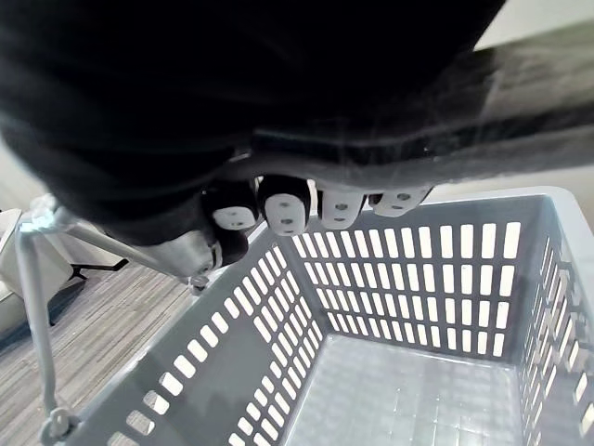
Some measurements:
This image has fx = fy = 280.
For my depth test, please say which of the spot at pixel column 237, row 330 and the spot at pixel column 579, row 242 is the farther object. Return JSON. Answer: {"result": "spot at pixel column 237, row 330"}
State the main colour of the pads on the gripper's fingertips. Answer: Light grey
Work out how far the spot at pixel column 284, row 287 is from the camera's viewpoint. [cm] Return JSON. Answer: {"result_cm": 32.2}
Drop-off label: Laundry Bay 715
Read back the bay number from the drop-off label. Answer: Bay 715
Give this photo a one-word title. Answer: Basket
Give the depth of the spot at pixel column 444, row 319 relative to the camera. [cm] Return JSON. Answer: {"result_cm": 28.8}
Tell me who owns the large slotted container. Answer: Can't tell from the photo
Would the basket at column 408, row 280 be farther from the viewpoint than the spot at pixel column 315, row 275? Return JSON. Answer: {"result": false}
